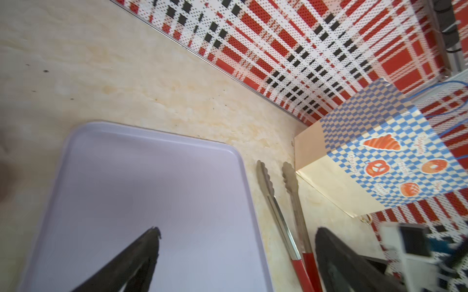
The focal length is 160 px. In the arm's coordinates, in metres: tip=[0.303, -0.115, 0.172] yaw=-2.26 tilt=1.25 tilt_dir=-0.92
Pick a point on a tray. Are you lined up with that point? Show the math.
Tray: at (126, 177)
Where the gripper would land if lowered vertically: (158, 267)
Offset right in the image: about -0.068 m
Offset up in the image: about 0.089 m
Image right, in the arm's axes = (cos(yaw), sin(yaw)) = (cos(-2.26), sin(-2.26)) = (-0.636, -0.772)
Image up, in the arm's axes = (-sin(yaw), cos(yaw)) = (0.772, -0.636)
Move = offset right * image right + offset up * image up = -0.068 * (-0.636, -0.772) + 0.089 * (0.772, -0.636) = (0.112, -0.004) m
Target = tip + move = (0.303, -0.115) + (0.112, -0.004) = (0.415, -0.119) m
Length of the move = sqrt(0.112^2 + (-0.004)^2) = 0.112 m
Lined up (within 0.02 m)? 0.112 >= 0.02, so no
